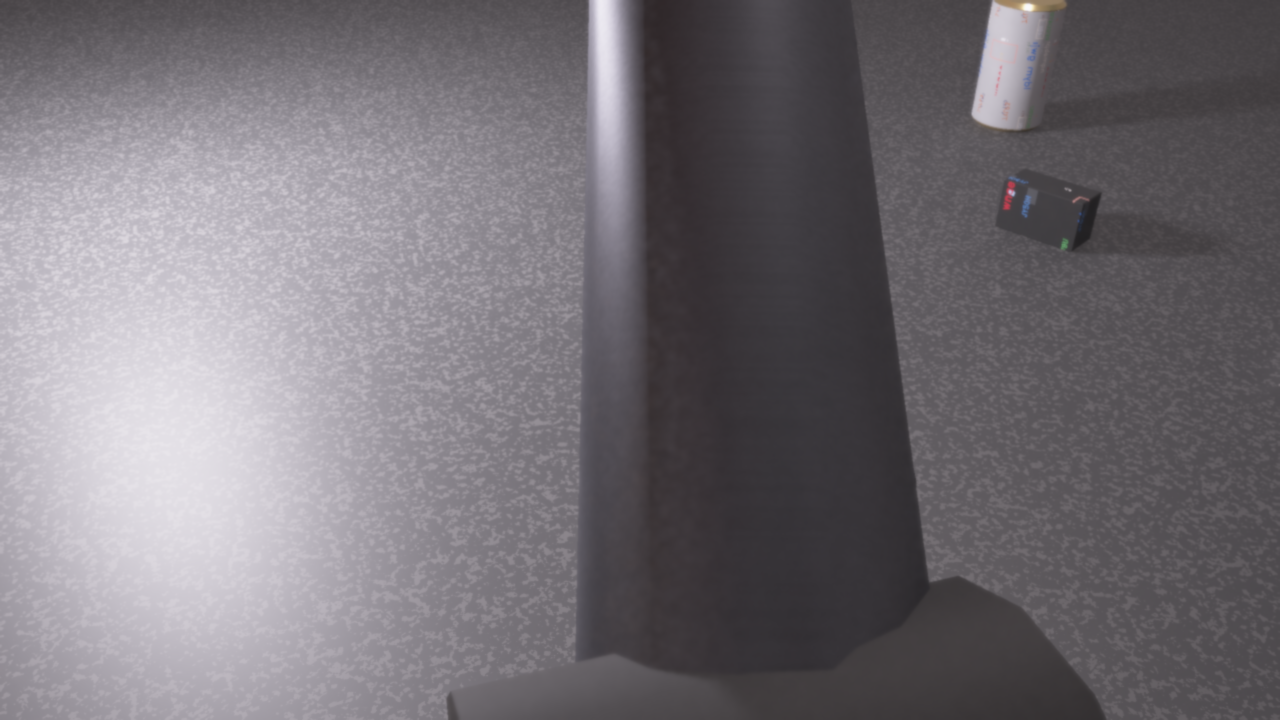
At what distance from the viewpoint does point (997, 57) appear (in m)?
1.049

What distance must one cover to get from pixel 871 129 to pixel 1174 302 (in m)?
0.370

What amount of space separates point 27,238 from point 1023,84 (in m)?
0.872

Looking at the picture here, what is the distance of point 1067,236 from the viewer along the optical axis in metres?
0.861

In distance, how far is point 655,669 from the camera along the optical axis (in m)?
0.153

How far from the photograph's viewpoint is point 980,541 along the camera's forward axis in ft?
1.910

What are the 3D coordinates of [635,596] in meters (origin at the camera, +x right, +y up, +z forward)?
(-0.001, -0.034, 0.161)

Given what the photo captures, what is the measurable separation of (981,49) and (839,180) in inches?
47.84

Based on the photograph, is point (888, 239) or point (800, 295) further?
point (888, 239)

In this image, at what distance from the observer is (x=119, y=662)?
0.504 metres

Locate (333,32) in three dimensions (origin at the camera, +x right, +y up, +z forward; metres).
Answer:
(-0.363, 0.388, 1.318)

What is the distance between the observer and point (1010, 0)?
1.026m

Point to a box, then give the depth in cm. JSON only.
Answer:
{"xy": [1048, 209], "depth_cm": 86.4}

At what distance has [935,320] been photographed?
2.539 feet

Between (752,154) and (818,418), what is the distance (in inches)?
1.98

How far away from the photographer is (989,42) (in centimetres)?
105.5

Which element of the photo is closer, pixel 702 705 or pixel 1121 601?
pixel 702 705

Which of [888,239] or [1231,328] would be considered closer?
[1231,328]
